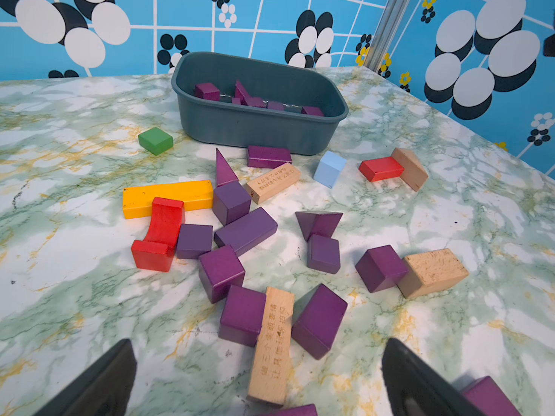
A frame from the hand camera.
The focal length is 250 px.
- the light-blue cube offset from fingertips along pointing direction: 25.8 cm
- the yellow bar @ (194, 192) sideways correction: left by 6.4 cm
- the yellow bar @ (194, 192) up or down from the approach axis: down
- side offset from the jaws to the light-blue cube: right by 10.4 cm
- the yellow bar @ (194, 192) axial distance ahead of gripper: 19.1 cm
